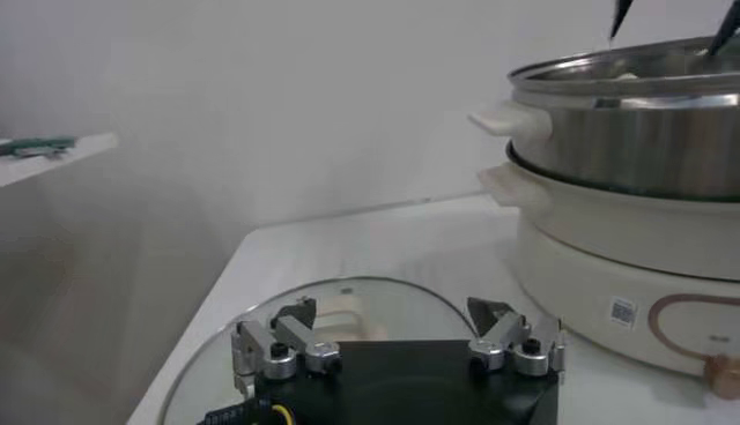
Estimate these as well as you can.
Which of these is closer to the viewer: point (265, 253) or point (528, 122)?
Point (528, 122)

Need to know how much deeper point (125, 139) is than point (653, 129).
41 centimetres

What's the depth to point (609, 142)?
25 centimetres

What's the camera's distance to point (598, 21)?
57 centimetres

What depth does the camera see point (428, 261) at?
50 centimetres

